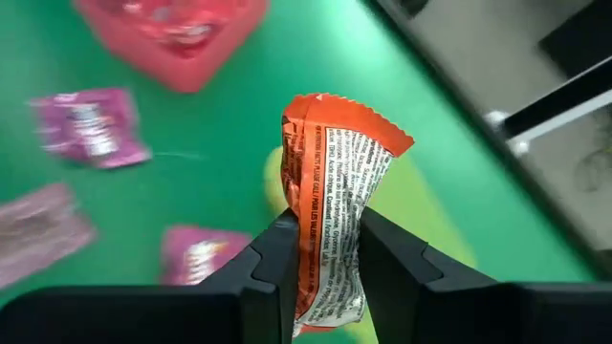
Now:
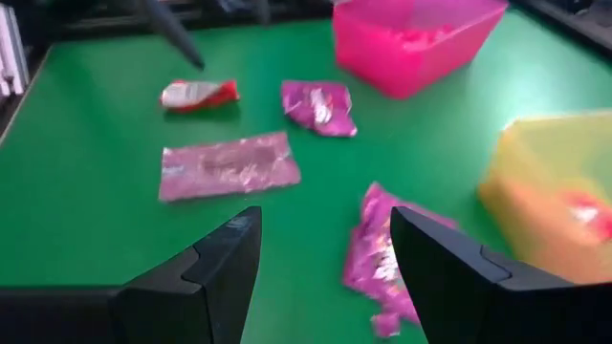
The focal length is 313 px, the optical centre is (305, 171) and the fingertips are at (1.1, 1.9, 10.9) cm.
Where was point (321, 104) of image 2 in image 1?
[98, 130]
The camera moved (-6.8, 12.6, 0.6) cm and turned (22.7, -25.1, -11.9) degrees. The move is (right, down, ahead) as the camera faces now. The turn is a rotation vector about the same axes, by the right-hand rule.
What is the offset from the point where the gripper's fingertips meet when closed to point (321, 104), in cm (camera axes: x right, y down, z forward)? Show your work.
Same point in image 1: (98, 130)
Lens distortion: small
With the camera's turn undone = (98, 130) rotated by (-22.7, 25.1, 11.9) degrees = (257, 231)
Disparity in y = 231 - 104 = 127 px
Pixels from centre = 231 - 171 = 60 px
Depth = (focal length * move down - pixels from centre * move ahead) / disparity = (313 * 12.6 - 60 * 0.6) / 127 = (3943.8 - 36) / 127 = 3907.8 / 127 = 30.8 cm
Right of the camera = (x - centre x) * depth / focal length = (321 - 305) * 30.8 / 313 = 1.6 cm
Down from the camera = (y - centre y) * depth / focal length = (104 - 171) * 30.8 / 313 = -6.6 cm
Offset = (right, down, depth) - fingertips = (1.6, -6.6, 30.8) - (1.1, 1.9, 10.9) = (0.5, -8.5, 19.9) cm
Between the fingers? no
